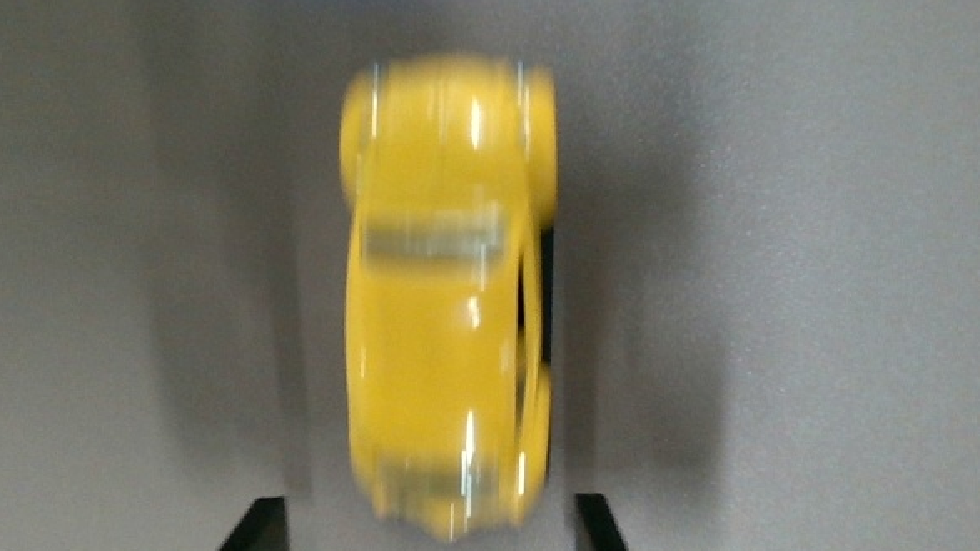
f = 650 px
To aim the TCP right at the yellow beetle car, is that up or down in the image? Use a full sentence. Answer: Pointing the TCP at the yellow beetle car means moving it in the image up.
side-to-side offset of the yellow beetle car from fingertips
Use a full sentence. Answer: Compared with the fingertips, the yellow beetle car sits off to the side by 0.5 cm to the right.
